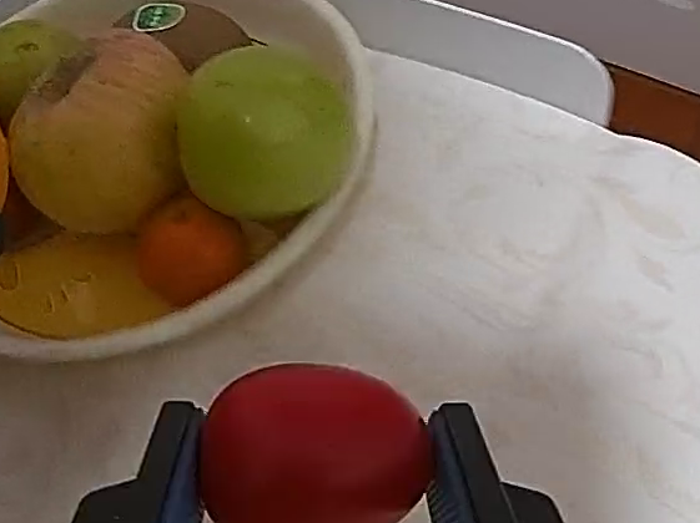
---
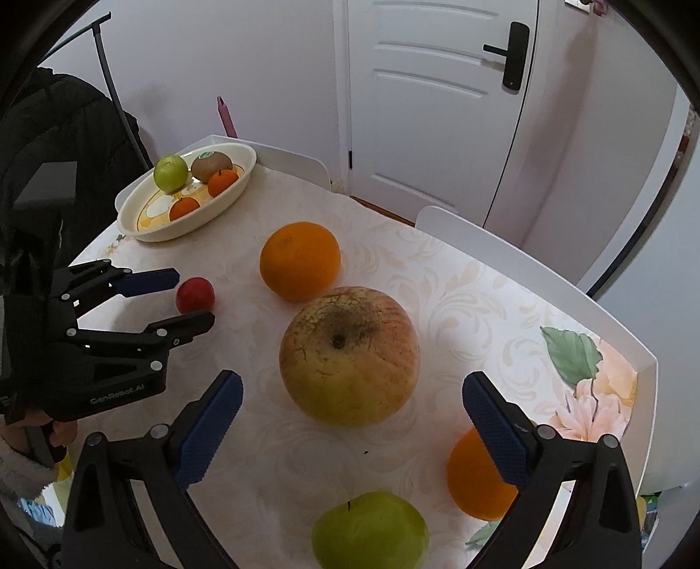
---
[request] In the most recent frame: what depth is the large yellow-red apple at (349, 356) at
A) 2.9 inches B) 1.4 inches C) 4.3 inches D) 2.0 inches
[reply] C
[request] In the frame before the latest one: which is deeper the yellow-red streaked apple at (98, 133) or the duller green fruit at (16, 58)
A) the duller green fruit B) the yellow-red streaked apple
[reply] A
